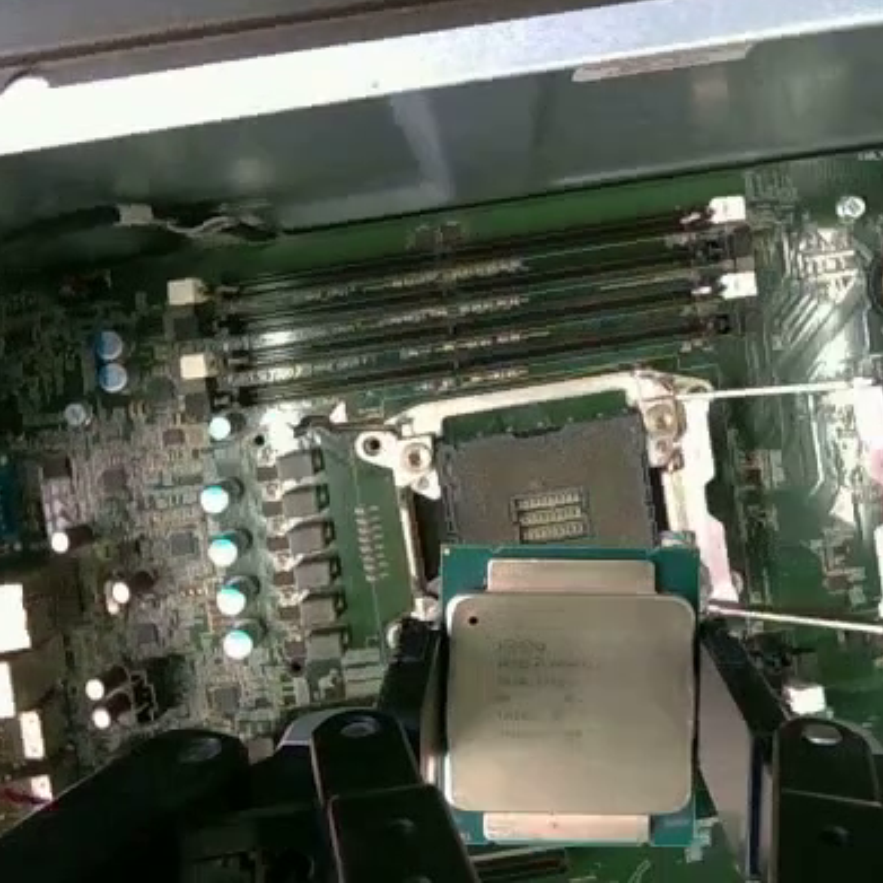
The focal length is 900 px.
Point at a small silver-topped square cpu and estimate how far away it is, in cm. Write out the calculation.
Location: (570, 685)
Opposite edges: (568, 814), (571, 595)
Span in pixels = √((571 - 568)² + (814 - 595)²) = 219 px
Real span ≈ 3.8 cm
Distance from the camera = focal length · real span / span in pixels = 900 · 3.8 / 219 = 15.6 cm
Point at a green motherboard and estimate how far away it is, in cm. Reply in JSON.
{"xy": [184, 409], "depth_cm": 25.8}
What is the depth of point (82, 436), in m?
0.259
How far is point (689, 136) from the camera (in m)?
0.218
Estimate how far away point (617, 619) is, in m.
0.148
